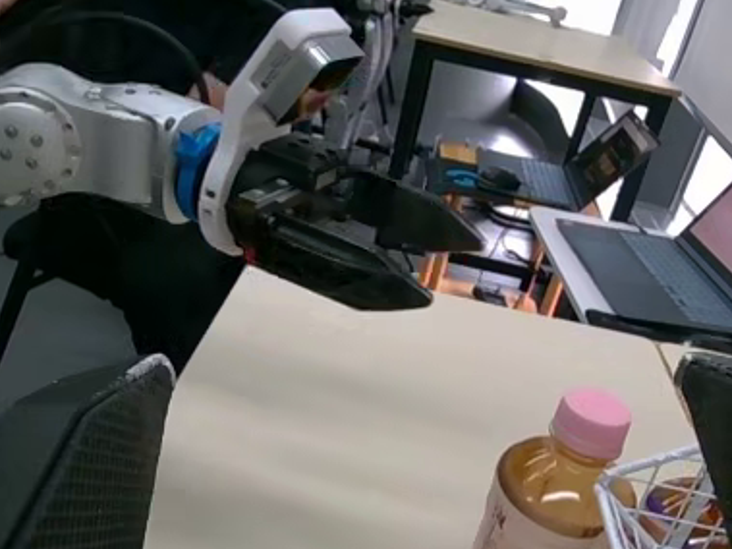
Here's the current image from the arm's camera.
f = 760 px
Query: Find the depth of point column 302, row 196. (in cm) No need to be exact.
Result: 34 cm
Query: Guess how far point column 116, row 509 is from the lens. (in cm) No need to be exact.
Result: 8 cm
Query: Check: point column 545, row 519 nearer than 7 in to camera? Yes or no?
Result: No
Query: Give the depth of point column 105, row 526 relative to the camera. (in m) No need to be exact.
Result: 0.08 m
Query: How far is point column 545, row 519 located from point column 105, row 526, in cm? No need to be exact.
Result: 26 cm
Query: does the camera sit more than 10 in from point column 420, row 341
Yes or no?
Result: Yes
